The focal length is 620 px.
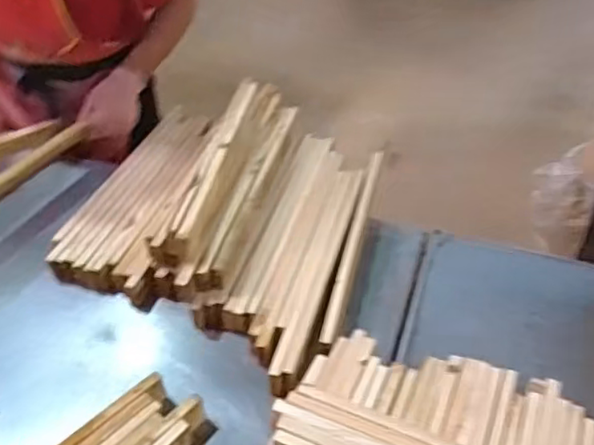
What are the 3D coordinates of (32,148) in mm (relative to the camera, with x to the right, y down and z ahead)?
(-533, -149, 1252)

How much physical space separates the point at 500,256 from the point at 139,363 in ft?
2.170

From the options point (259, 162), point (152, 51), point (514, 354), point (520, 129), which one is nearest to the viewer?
point (514, 354)

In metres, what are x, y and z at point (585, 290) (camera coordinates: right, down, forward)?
(0.502, 0.118, 1.082)

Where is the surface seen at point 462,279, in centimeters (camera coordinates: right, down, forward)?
(28.9, 10.0, 108.4)

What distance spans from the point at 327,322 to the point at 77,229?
0.468 metres

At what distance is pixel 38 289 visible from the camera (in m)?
1.052

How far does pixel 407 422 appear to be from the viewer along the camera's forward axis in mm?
796

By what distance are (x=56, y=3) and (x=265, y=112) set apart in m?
0.440

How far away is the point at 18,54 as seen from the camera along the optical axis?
1.247 metres

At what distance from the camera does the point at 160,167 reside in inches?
47.73

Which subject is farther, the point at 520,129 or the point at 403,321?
the point at 520,129

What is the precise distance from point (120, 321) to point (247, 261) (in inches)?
8.80

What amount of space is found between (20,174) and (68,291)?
0.330m

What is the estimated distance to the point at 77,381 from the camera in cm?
91.5

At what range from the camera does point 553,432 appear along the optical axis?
794mm

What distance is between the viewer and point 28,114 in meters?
1.409

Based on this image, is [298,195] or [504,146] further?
[504,146]

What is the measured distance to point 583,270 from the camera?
112.3cm

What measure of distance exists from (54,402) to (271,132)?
0.637 meters

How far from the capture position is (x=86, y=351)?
37.46 inches

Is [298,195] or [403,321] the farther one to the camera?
[298,195]

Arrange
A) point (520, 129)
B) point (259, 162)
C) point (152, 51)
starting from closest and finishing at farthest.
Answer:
1. point (259, 162)
2. point (152, 51)
3. point (520, 129)
